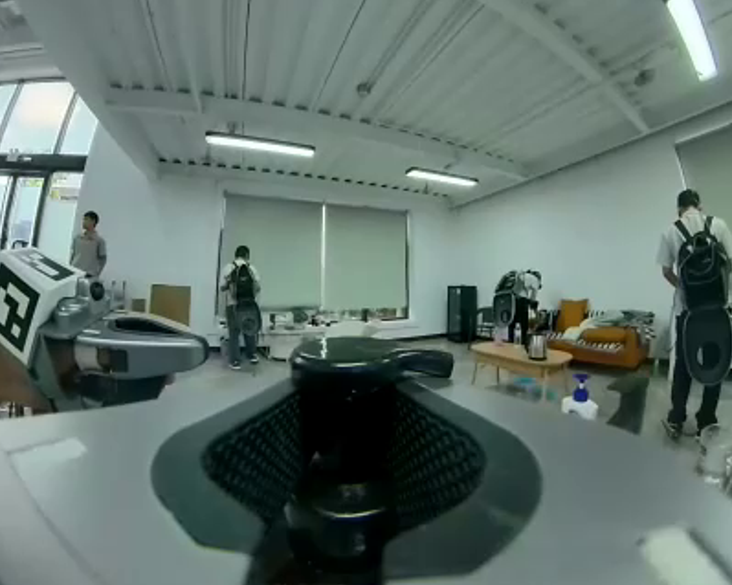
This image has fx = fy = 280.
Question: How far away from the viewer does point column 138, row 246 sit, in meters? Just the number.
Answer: 3.47

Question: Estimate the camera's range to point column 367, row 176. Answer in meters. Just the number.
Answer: 4.49

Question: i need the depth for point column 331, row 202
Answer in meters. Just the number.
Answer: 4.75

